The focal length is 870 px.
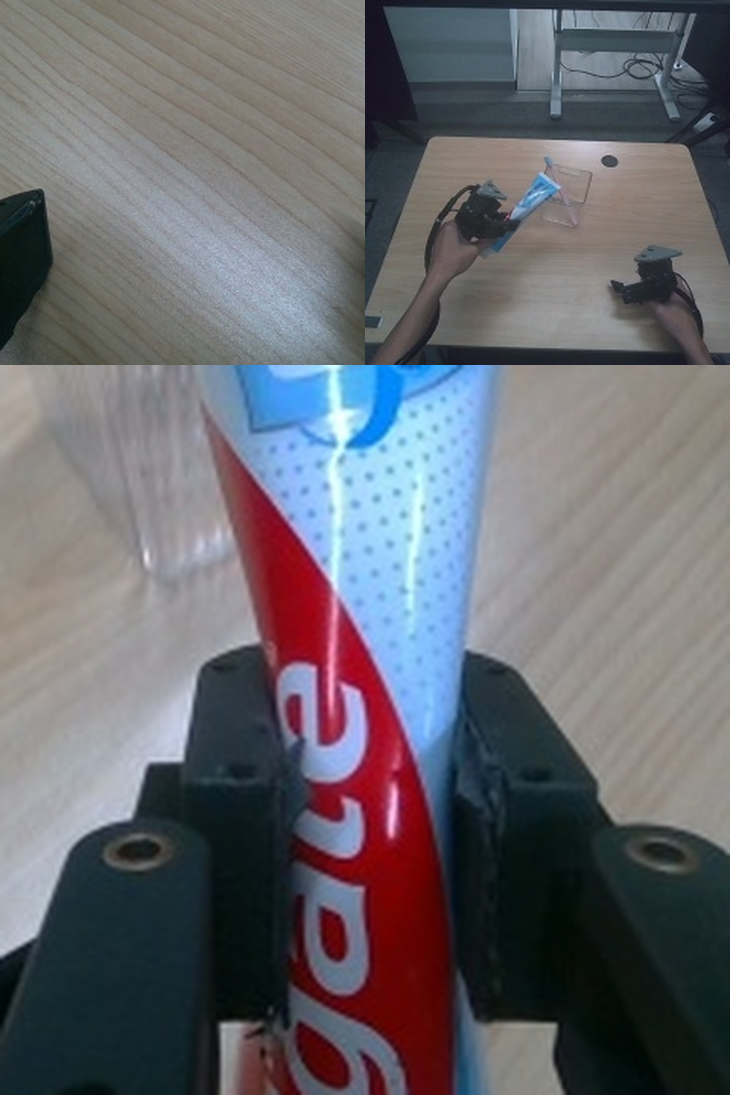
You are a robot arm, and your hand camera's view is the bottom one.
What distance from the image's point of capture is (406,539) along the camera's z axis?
0.08m

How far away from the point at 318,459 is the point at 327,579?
0.01 metres

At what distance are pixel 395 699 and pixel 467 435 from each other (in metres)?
0.03

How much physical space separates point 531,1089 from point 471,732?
0.15m

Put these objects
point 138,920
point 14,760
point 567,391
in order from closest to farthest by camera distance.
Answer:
1. point 138,920
2. point 14,760
3. point 567,391

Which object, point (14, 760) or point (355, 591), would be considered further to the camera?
point (14, 760)

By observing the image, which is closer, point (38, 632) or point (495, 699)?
point (495, 699)

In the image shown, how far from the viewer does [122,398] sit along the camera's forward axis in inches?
7.36

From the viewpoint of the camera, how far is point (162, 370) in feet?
0.60

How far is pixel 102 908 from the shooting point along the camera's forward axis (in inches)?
2.64

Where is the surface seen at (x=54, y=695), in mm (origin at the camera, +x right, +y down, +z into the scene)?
(-87, -10, 238)

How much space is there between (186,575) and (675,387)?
19.1 centimetres

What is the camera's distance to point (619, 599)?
279 mm

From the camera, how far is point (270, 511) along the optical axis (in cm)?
8.4

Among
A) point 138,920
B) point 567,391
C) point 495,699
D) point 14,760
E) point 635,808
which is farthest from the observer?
point 567,391

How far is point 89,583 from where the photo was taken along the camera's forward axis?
0.833 ft

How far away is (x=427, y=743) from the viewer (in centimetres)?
8.8

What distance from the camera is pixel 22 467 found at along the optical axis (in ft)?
0.88

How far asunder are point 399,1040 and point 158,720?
167 mm

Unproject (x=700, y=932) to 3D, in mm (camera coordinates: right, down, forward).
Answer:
(25, 15, 68)

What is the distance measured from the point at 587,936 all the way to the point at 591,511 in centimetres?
23.7

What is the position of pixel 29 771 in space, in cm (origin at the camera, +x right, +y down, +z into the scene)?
(-9.1, 1.1, 22.9)

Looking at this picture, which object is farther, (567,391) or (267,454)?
(567,391)
